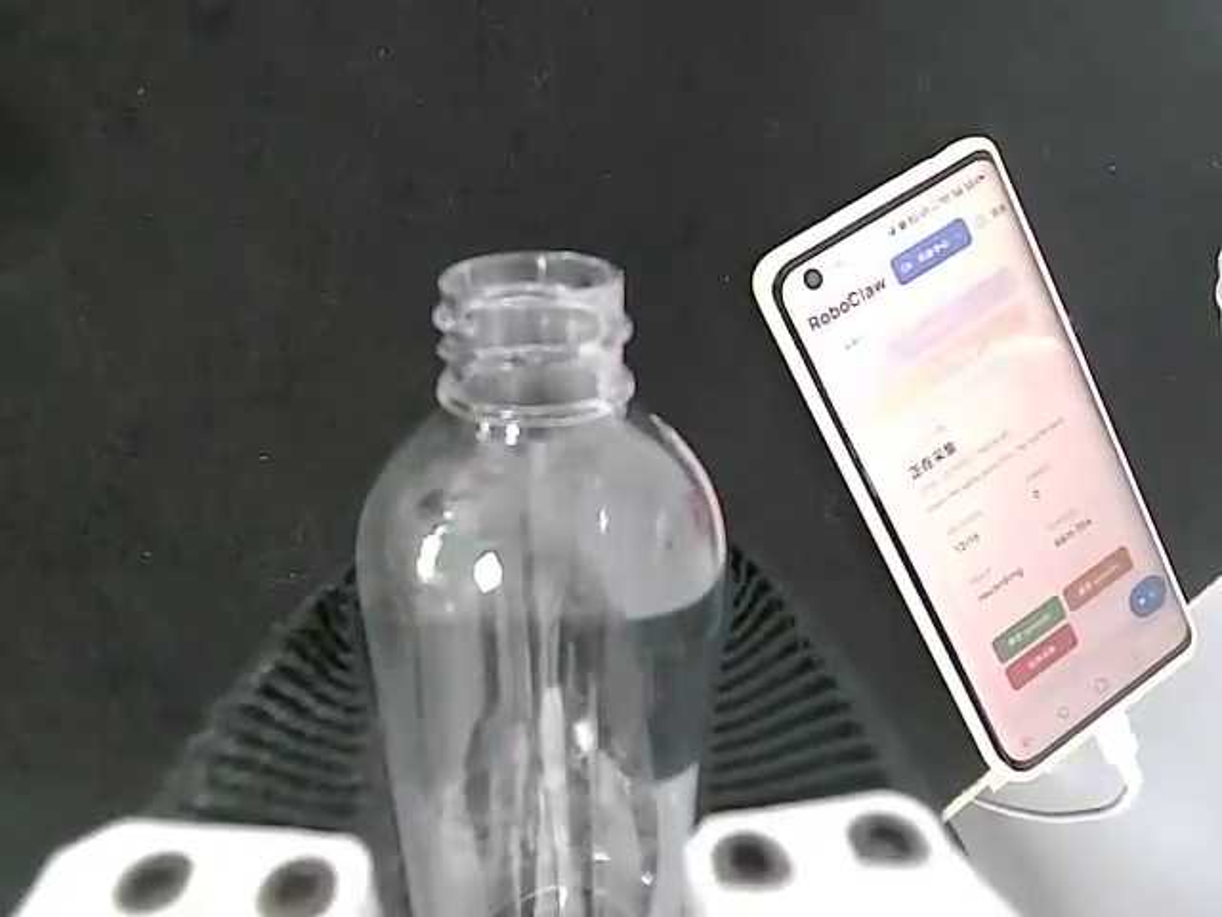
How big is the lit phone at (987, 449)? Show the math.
Real span ≈ 15.5 cm
Edge pixels: (863, 200), (1116, 707)
Apparent span = √((1116 - 863)² + (707 - 200)²) = 567 px
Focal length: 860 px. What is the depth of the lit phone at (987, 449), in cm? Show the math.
Distance from the camera = focal length × real span / apparent span = 860 × 15.5 / 567 = 23.5 cm
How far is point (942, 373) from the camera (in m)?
0.22
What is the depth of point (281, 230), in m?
0.19
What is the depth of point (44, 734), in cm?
18.4
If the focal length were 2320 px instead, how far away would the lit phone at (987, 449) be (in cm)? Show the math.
Distance from the camera = focal length × real span / apparent span = 2320 × 15.5 / 567 = 63.4 cm
